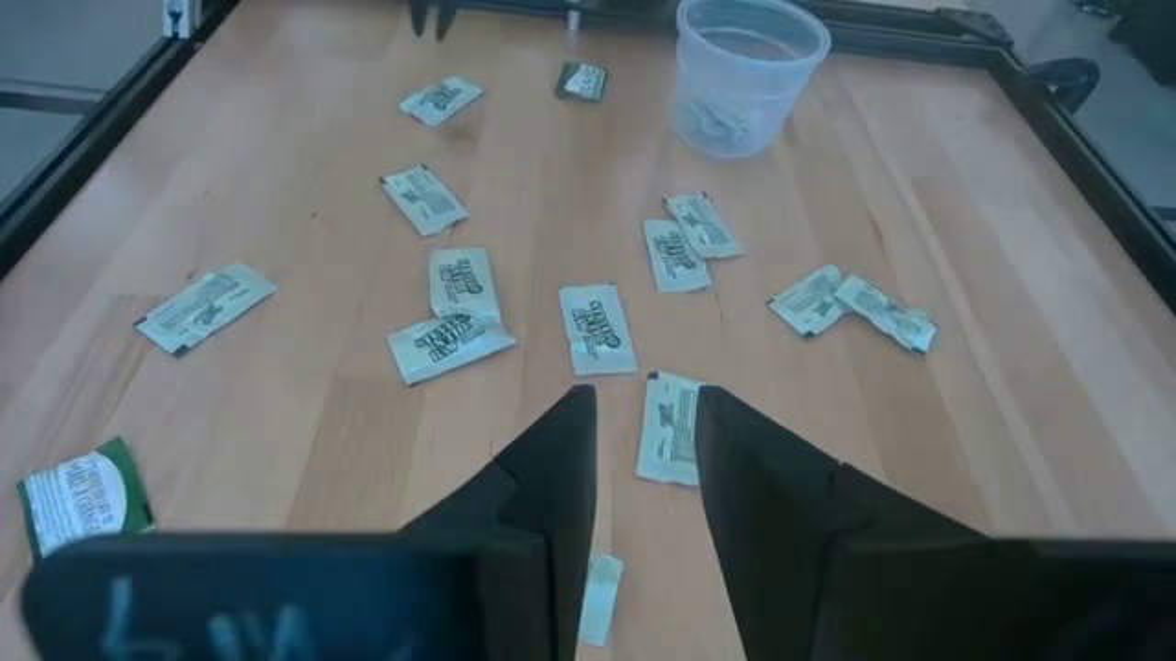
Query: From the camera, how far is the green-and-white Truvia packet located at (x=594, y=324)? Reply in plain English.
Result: Relative to the camera, the green-and-white Truvia packet located at (x=594, y=324) sits at a depth of 34.1 cm.
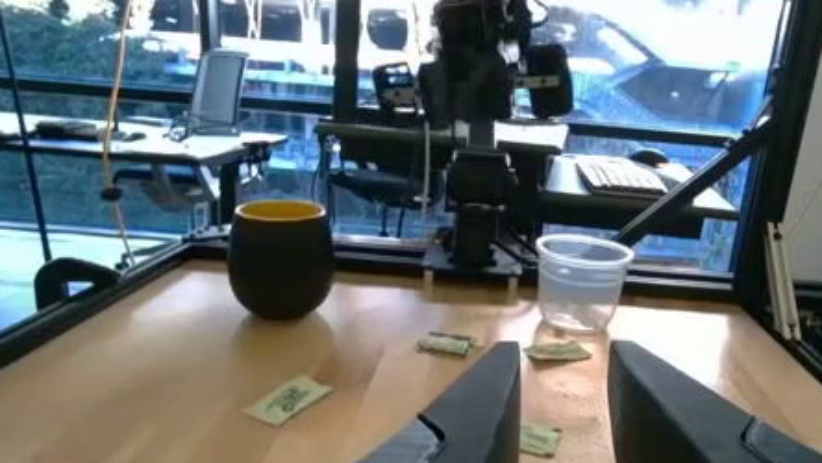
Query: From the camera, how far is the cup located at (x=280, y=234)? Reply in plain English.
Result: Relative to the camera, the cup located at (x=280, y=234) sits at a depth of 57.0 cm.
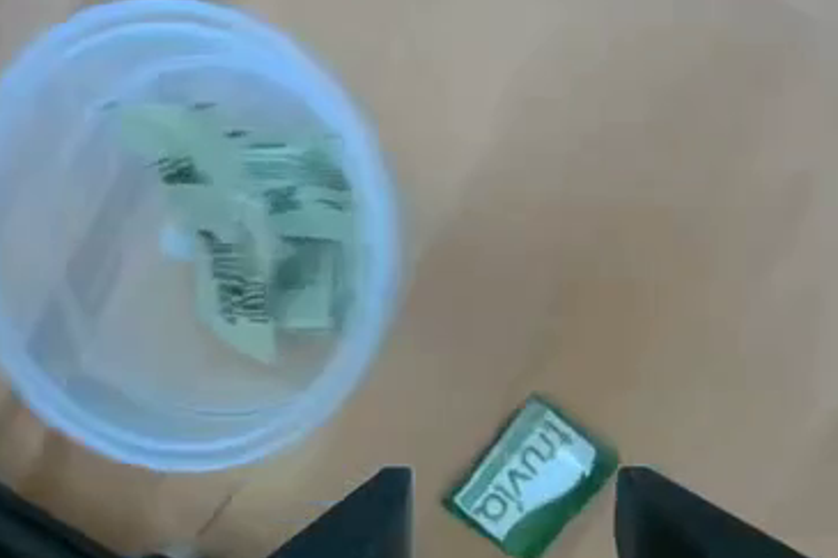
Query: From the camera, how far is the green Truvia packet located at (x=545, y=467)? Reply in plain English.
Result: Relative to the camera, the green Truvia packet located at (x=545, y=467) sits at a depth of 25.1 cm.
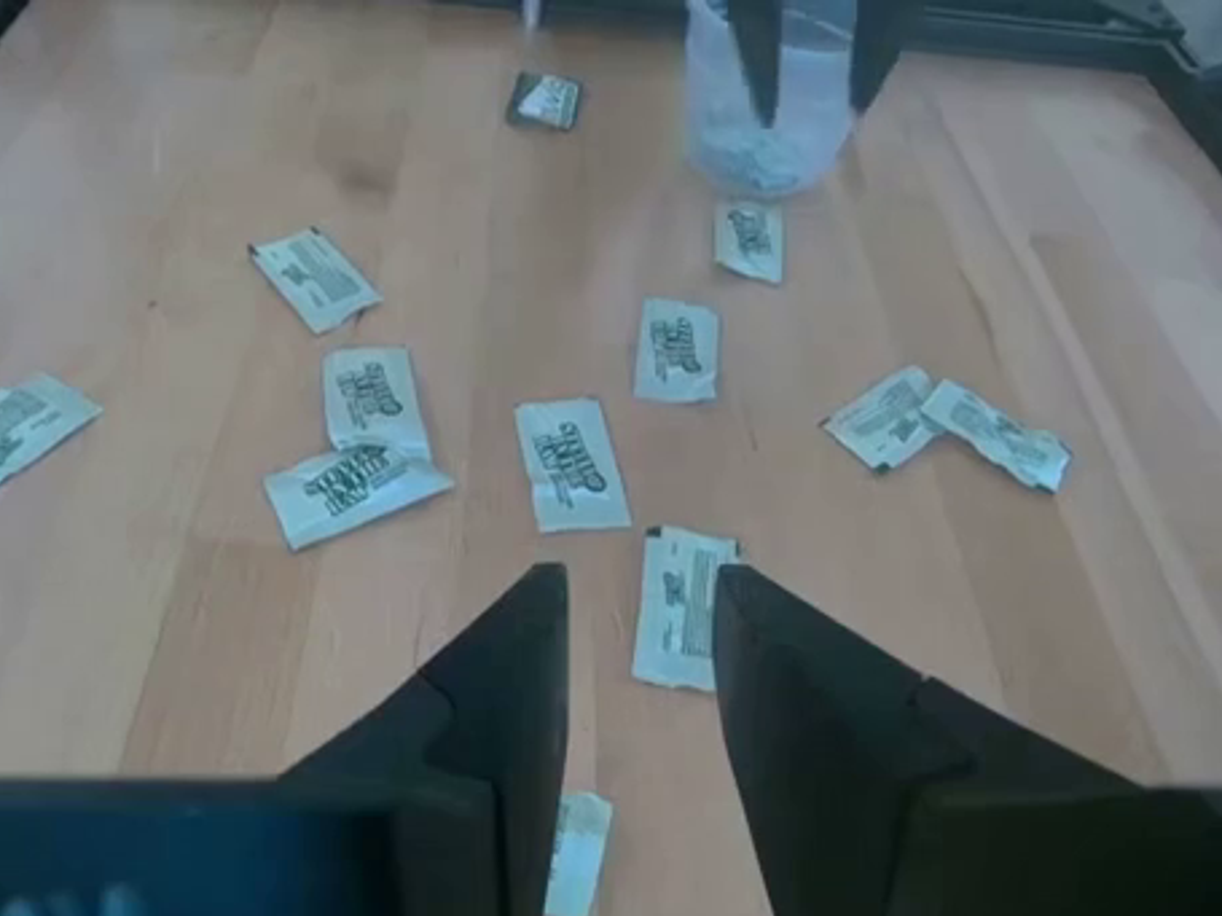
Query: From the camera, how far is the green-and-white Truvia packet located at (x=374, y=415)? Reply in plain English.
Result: Relative to the camera, the green-and-white Truvia packet located at (x=374, y=415) sits at a depth of 33.8 cm.
